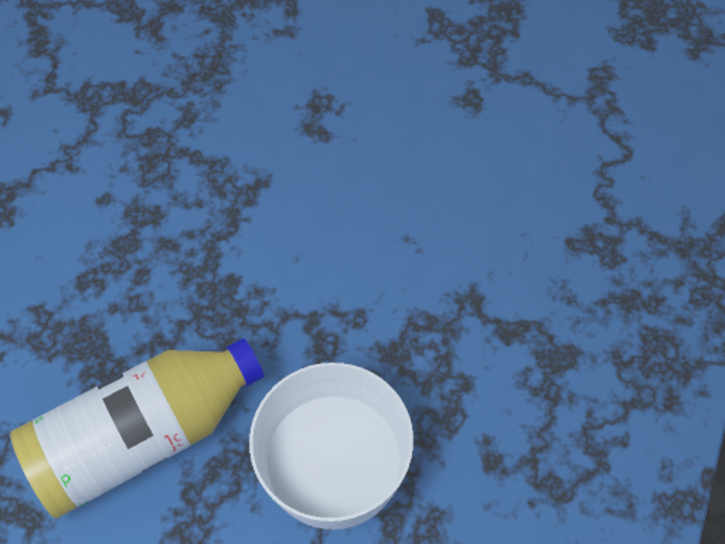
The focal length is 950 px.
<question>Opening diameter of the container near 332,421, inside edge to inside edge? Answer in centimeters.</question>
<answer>9.8 centimetres</answer>
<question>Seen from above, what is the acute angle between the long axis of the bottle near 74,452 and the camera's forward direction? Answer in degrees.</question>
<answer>60 deg</answer>
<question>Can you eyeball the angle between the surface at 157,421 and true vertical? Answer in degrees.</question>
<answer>54 deg</answer>
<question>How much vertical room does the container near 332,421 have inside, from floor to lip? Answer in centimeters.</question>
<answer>4.3 centimetres</answer>
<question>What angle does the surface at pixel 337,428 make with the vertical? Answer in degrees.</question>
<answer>90 deg</answer>
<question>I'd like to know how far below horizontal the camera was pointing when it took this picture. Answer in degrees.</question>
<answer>62 deg</answer>
